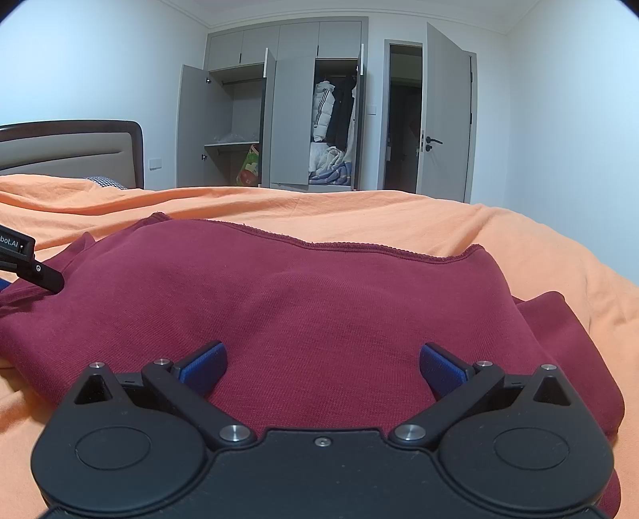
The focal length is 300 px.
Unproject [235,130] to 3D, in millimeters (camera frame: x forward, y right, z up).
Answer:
(3345, -1141, 1818)

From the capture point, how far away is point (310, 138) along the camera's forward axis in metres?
2.64

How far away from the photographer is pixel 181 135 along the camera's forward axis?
251.8cm

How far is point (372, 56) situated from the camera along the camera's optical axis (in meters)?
2.27

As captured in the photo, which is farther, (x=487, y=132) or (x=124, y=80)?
(x=487, y=132)

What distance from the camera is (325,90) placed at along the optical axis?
8.572ft

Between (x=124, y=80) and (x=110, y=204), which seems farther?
(x=124, y=80)

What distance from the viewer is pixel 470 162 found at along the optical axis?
248.8 cm

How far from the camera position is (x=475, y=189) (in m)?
2.58

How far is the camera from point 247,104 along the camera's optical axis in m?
3.20

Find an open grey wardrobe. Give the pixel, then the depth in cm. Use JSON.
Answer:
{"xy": [304, 120], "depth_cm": 258.0}

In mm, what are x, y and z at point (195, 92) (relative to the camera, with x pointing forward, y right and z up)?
(2511, -1376, 1917)

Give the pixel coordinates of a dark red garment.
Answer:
(300, 304)

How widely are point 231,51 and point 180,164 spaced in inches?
54.05

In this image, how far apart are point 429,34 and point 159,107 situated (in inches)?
93.95

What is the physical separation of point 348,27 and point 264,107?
1230 mm

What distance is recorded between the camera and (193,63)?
2.32 meters

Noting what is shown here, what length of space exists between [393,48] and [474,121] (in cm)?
108.5
